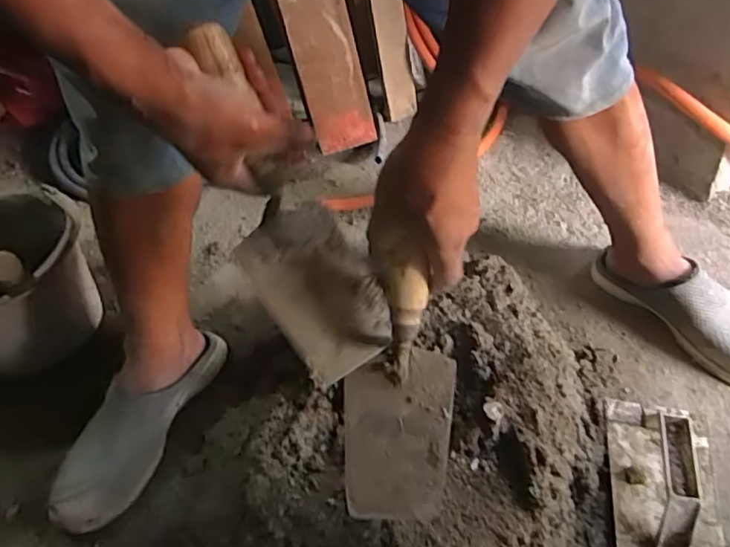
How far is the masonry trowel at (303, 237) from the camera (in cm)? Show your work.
Endpoints: (184, 42), (379, 354)
True span ~ 30.0 cm
Span in pixels = sqrt((379 - 184)**2 + (354 - 42)**2) = 368 px
Focal length ~ 580 px
Distance from the camera = focal length * true span / span in pixels = 580 * 30.0 / 368 = 47.3 cm
